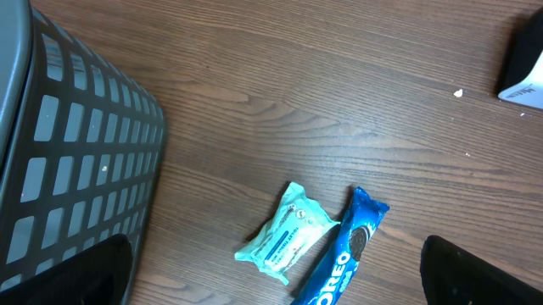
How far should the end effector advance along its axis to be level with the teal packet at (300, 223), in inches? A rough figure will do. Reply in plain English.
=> The approach-axis offset between the TCP and the teal packet at (300, 223) is 8in.
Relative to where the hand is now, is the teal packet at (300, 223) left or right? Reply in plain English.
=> To center on the teal packet at (300, 223), the arm must translate right.
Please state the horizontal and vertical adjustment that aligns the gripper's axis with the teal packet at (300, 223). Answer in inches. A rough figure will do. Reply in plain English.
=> The alignment correction needed for the teal packet at (300, 223) in gripper coordinates is 1in to the right and 7in down.
